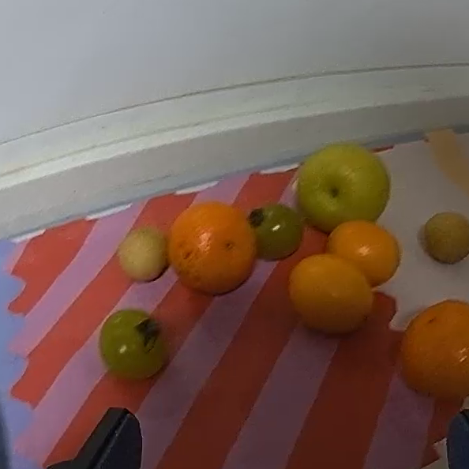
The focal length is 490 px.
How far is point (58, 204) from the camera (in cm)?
24.3
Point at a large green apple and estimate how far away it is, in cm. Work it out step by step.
Pixel: (345, 183)
Opposite edges: (297, 196), (388, 174)
Size in pixels = √((388 − 297)² + (196 − 174)²) = 94 px
Actual size ≈ 4.8 cm
Depth = focal length × actual size / size in pixels = 490 × 4.8 / 94 = 25.0 cm
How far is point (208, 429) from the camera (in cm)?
17.9
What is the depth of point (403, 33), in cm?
27.5
